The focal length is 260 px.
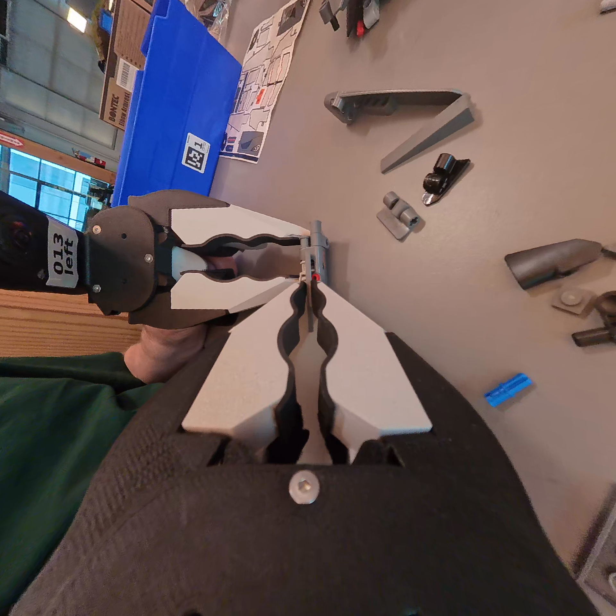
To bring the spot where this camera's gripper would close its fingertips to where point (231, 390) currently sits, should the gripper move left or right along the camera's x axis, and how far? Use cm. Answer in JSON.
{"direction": "left", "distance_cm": 2.2}

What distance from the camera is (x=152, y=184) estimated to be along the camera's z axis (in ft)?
1.109

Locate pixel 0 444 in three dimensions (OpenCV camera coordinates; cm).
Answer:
(-20.8, 9.2, 17.5)

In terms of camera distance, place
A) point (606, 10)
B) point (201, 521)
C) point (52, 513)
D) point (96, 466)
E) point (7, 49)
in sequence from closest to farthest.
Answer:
point (201, 521)
point (606, 10)
point (52, 513)
point (96, 466)
point (7, 49)

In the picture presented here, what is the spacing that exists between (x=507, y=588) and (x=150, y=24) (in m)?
0.586

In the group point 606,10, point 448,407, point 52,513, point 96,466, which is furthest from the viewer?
point 96,466

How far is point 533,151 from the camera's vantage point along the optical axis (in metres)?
0.101

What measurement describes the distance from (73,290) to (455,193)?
0.777 ft

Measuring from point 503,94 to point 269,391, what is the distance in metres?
0.155

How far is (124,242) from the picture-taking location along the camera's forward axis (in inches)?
6.87

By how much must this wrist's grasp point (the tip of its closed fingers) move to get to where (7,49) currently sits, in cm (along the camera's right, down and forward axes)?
(-470.5, -402.2, 389.0)

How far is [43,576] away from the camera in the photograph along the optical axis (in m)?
0.042

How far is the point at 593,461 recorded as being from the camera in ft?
0.261

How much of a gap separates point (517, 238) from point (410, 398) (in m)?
0.081

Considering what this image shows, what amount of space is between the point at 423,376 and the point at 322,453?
0.111m

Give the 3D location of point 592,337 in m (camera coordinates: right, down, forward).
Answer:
(0.087, 0.009, 0.079)

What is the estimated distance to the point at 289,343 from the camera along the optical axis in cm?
10.3

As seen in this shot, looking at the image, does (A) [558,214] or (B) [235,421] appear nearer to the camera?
(B) [235,421]

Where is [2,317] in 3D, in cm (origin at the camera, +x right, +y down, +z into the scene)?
(-55.4, 1.7, 46.9)

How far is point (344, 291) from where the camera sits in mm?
165

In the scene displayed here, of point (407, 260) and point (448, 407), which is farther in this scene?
point (407, 260)

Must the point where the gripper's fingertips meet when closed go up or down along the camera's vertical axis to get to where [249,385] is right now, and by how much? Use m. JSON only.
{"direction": "down", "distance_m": 0.037}

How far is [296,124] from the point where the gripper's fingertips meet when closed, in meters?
0.171

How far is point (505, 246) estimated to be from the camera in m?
0.104

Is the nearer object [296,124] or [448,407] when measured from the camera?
[448,407]

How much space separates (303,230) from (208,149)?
293mm

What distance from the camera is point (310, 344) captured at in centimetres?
18.2
